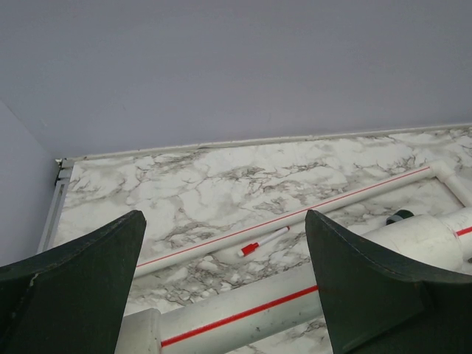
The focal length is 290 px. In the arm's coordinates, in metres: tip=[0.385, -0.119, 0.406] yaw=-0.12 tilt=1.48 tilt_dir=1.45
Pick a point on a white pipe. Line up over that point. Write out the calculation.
White pipe: pixel (189, 252)
Going straight down, the gripper lands at: (233, 329)
Gap right in the picture ≈ -0.083 m
Gap up in the picture ≈ 0.127 m
Picture right, in the arm's axes = (cos(yaw), sin(yaw)) = (cos(-0.12), sin(-0.12)) = (0.993, -0.120)
Picture up, in the arm's axes = (-sin(yaw), cos(yaw)) = (0.120, 0.993)
Move = gap right × picture right + gap up × picture up = -0.083 × (0.993, -0.120) + 0.127 × (0.120, 0.993) = (-0.067, 0.136) m
Target = tip + move = (0.385, -0.119) + (-0.067, 0.136) = (0.318, 0.017) m
Length of the move = √((-0.067)² + 0.136²) = 0.152 m
Lined up before moving (within 0.02 m)? 0.152 ≥ 0.02, so no
